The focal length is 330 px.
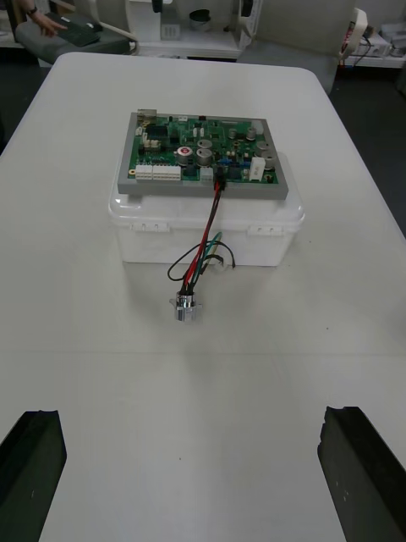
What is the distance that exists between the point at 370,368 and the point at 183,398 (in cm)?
23.4

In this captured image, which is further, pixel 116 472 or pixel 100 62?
pixel 100 62

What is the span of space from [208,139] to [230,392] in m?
0.317

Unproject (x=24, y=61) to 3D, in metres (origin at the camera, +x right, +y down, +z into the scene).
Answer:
(-1.312, -1.555, 2.446)

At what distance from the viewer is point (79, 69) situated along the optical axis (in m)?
0.884

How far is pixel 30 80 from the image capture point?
226.8cm

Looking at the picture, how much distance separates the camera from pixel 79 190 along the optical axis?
57.8cm

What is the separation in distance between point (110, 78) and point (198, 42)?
6.130ft

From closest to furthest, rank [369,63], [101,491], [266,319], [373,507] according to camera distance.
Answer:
[373,507] < [101,491] < [266,319] < [369,63]

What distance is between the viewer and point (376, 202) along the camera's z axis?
62.2 cm

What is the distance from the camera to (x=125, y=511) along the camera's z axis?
0.304m

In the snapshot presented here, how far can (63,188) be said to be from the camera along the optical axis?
22.75 inches

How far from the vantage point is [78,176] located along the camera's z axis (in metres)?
0.601

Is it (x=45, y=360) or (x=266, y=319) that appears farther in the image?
(x=266, y=319)

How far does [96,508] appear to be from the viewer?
304mm

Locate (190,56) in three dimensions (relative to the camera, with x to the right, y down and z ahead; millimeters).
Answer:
(-66, -1502, 2314)

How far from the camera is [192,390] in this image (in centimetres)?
37.9

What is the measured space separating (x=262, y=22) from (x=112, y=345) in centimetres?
197.6

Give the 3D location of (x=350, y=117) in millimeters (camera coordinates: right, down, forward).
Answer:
(1084, -1099, 2370)

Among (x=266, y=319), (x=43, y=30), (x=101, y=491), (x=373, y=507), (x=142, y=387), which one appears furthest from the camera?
(x=43, y=30)

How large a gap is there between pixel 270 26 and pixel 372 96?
52.89 inches

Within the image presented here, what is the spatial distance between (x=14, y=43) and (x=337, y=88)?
2.434 m

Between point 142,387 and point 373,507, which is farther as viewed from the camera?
point 142,387
